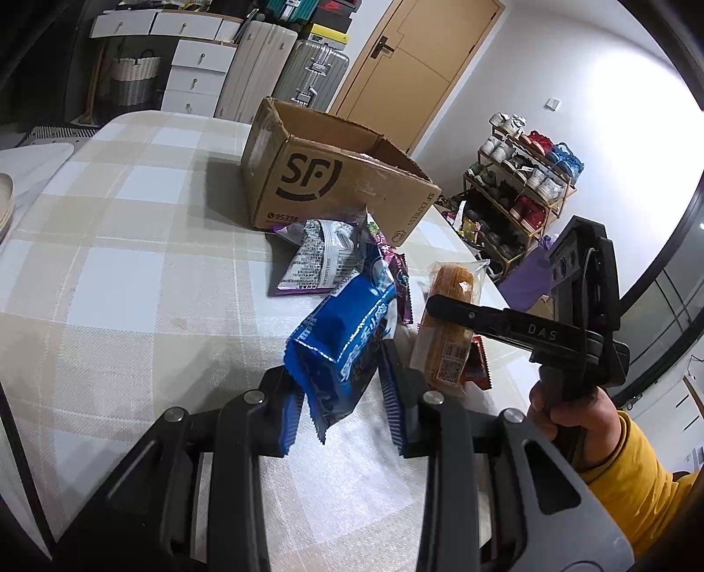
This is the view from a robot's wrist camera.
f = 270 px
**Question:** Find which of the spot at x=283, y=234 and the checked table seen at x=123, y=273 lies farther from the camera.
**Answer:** The spot at x=283, y=234

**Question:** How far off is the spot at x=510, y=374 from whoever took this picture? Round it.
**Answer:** 0.27 m

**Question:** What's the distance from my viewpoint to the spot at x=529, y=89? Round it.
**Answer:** 1.71 m

